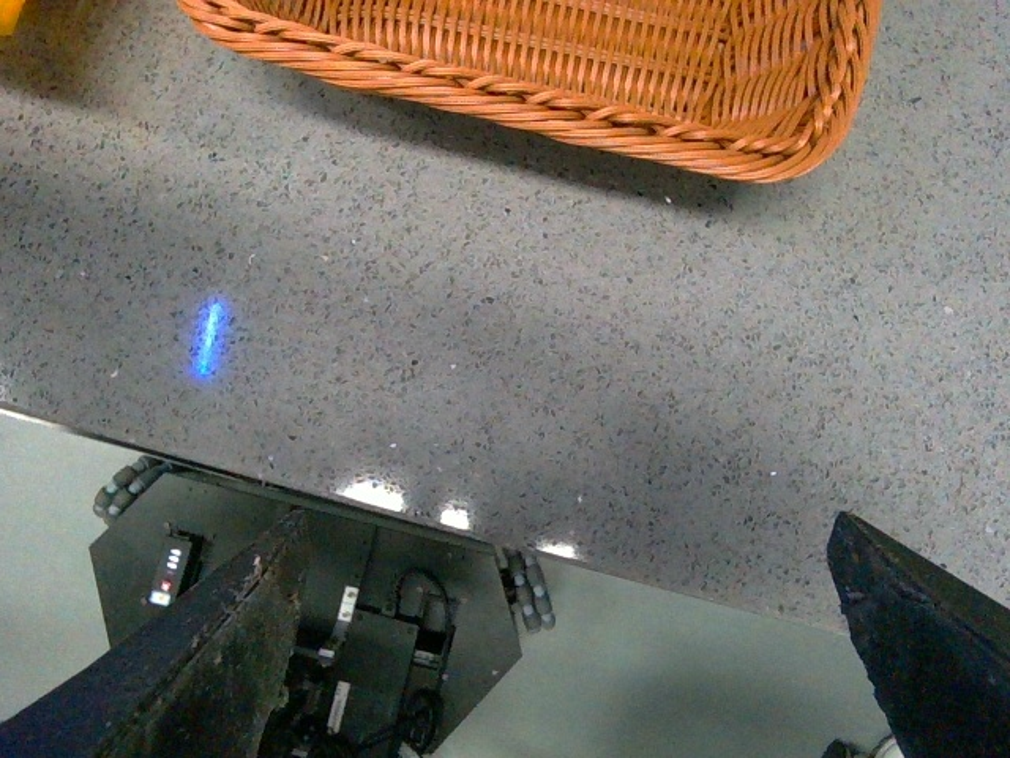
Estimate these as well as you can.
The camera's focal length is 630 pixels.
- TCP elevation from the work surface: 163 millimeters.
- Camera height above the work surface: 265 millimeters.
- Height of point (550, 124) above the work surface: 69 millimeters.
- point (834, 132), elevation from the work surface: 68 millimeters.
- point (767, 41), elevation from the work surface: 33 millimeters.
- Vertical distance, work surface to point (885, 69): 0 millimeters.
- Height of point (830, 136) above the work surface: 68 millimeters.
